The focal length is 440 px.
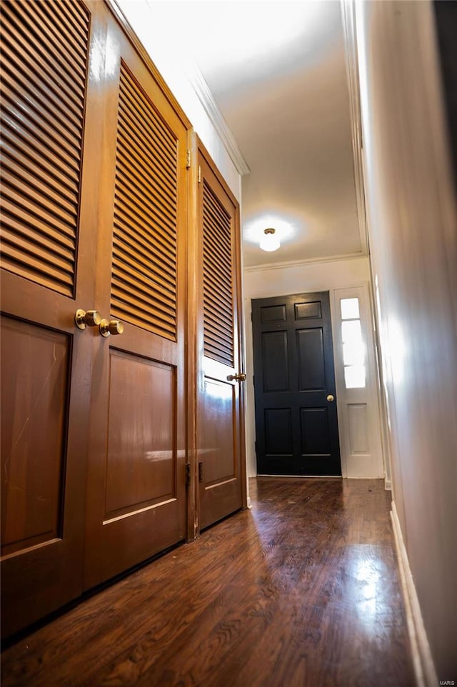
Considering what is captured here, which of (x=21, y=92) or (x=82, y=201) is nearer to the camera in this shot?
(x=21, y=92)

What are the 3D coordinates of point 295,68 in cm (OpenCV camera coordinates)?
(36, -148, 236)

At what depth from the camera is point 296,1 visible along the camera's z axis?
6.56 ft

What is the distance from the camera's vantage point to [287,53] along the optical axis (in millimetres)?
2258

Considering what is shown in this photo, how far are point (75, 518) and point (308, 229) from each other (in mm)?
3581

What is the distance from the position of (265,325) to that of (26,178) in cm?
386

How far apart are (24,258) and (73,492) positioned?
62cm

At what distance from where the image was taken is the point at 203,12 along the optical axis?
2.04 meters

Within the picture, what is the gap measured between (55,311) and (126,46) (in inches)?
47.0

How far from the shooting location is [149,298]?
170 centimetres

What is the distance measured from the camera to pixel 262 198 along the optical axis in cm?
362

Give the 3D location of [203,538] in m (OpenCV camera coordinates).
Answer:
(-0.10, 0.82, 1.84)

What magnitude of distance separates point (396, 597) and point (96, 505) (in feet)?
2.80

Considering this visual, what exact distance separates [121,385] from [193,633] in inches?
29.9

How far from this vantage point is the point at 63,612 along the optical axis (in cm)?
109

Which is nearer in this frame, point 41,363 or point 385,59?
point 385,59

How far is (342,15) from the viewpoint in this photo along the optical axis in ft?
6.68

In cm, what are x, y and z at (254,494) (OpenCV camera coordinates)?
(19, 110, 318)

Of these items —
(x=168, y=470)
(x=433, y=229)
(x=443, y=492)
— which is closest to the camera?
(x=433, y=229)

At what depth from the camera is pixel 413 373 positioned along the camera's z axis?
2.47ft

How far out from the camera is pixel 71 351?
1.21 meters

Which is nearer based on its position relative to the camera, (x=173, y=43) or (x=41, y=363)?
(x=41, y=363)

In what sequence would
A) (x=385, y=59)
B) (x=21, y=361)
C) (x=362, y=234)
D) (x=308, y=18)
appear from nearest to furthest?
(x=385, y=59) < (x=21, y=361) < (x=308, y=18) < (x=362, y=234)
